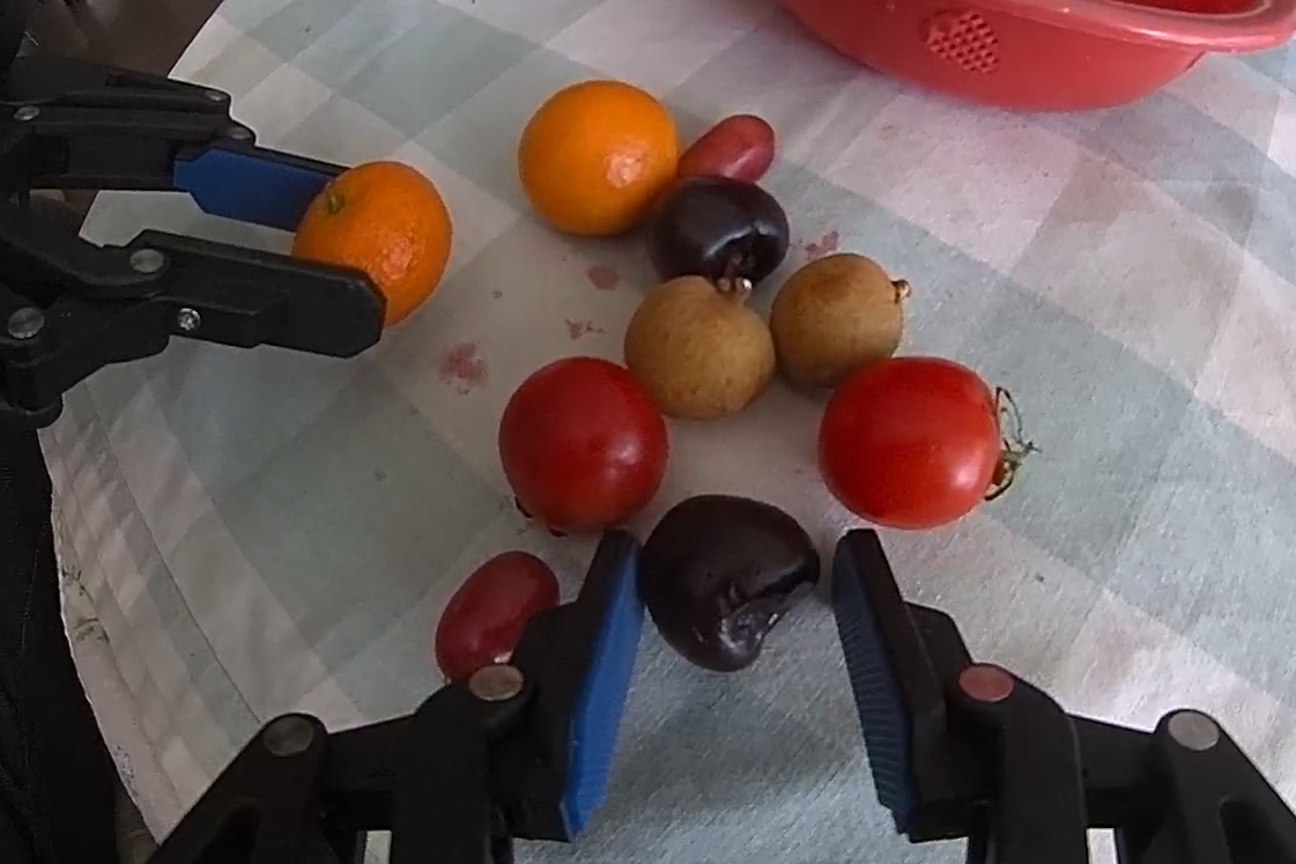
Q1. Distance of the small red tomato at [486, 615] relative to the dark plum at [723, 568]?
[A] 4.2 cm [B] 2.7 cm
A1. A

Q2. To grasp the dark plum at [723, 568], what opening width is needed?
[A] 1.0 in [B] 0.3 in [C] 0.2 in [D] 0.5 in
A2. A

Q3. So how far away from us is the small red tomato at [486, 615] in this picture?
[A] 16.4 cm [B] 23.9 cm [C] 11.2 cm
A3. C

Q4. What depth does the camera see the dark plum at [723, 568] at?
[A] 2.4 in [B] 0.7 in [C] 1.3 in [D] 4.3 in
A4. D

